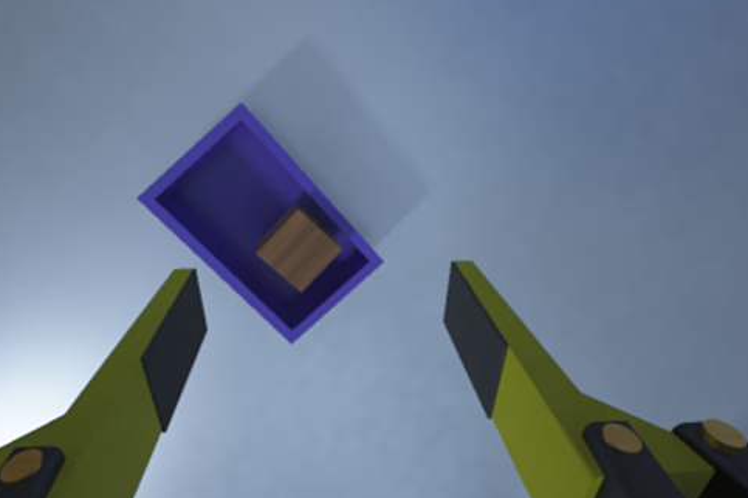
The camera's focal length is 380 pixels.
What two moves in the plane perpendicular to the gripper's axis would put the TCP in line with the spot at pixel 59,6? [inches]
5.1 inches to the left and 3.3 inches up
How far is the block from the end effector fingertips? [inches]
about 3.6 inches
I need to point straight at the spot at pixel 138,82. How much left/right, how much up/down? [inches]
3.8 inches to the left and 2.0 inches up
how much to move the arm left or right and up or down so it lines up with the spot at pixel 180,463
[inches]
3.8 inches to the left and 7.1 inches down
